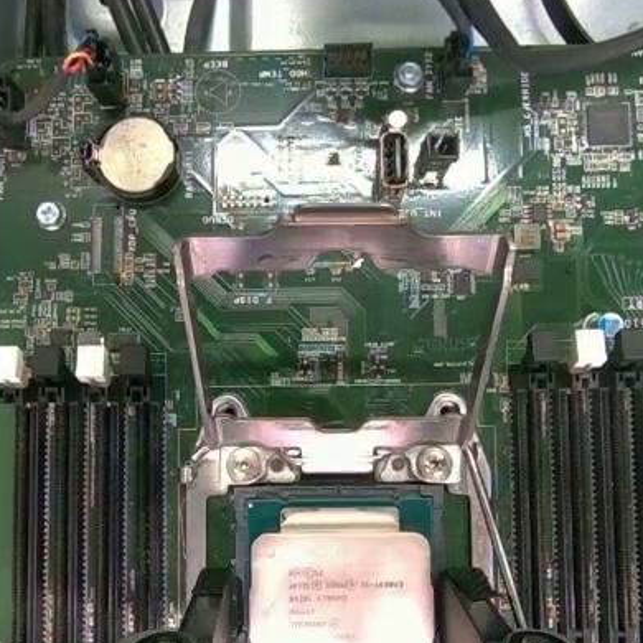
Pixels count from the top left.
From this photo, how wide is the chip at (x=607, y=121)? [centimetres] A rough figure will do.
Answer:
1 cm.
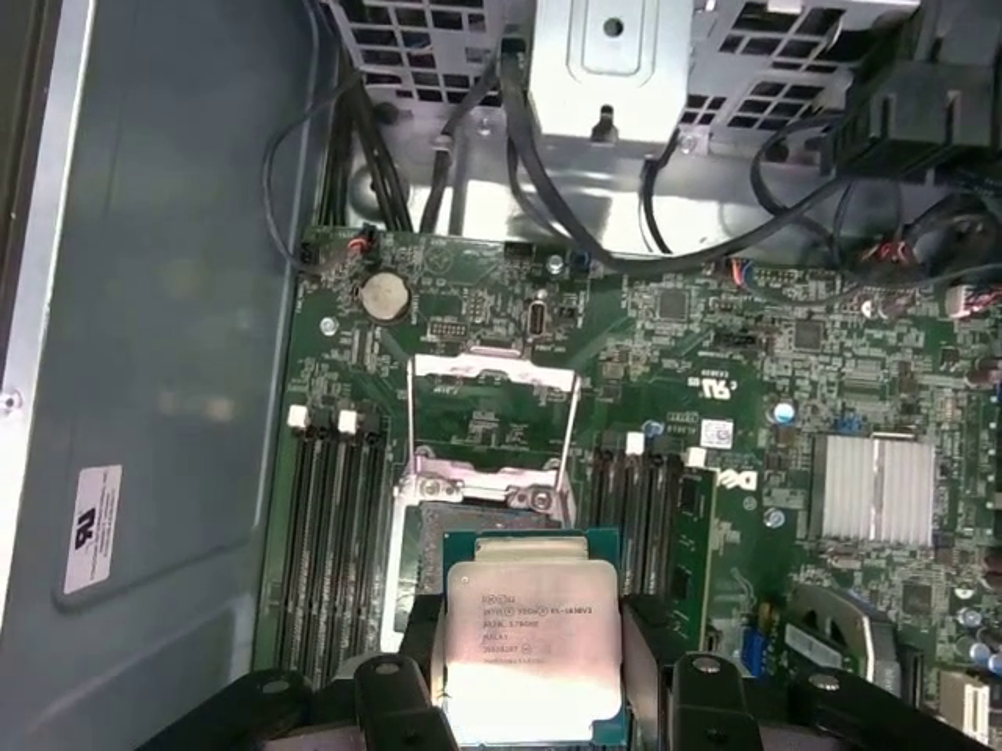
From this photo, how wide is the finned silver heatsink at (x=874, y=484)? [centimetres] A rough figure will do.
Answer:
5 cm.
